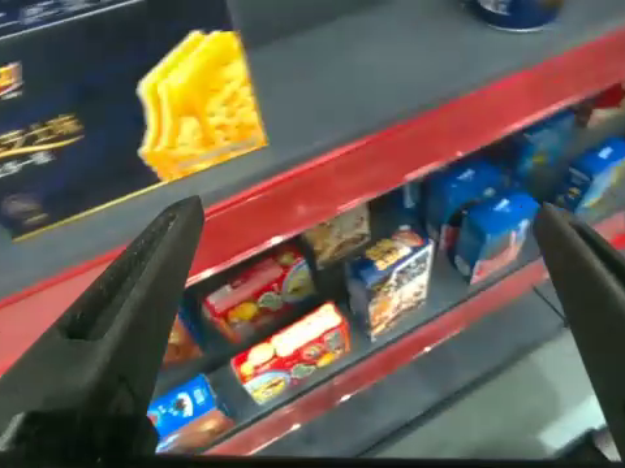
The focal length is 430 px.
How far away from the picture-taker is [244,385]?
51.6 centimetres

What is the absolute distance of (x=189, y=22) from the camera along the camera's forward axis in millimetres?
205

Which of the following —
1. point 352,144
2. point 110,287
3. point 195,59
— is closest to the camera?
point 110,287

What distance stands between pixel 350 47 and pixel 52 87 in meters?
0.221

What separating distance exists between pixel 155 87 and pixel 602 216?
0.767 metres

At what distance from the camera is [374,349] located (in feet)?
1.966

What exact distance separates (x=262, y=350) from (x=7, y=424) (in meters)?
0.484

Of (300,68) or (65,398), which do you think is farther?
(300,68)

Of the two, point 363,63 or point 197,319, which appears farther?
point 197,319

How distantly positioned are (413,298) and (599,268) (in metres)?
0.517

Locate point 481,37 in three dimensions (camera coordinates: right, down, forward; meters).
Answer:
(0.136, -0.159, 0.336)

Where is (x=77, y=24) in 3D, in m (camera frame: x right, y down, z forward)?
(-0.100, -0.090, 0.187)

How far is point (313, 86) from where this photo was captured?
313 mm

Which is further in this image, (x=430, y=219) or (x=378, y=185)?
(x=430, y=219)

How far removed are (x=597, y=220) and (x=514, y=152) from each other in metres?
0.208

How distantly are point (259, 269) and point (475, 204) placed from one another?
32.1 cm

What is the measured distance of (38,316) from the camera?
248 mm

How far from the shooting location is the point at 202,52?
8.55 inches

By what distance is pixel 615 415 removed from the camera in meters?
0.083

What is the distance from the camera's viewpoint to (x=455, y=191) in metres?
0.596

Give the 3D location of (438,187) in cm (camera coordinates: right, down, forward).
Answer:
(18.2, -6.7, 60.5)

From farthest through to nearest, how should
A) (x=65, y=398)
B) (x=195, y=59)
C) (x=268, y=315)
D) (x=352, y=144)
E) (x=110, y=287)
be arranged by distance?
(x=268, y=315) → (x=352, y=144) → (x=195, y=59) → (x=110, y=287) → (x=65, y=398)

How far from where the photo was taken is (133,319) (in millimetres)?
84
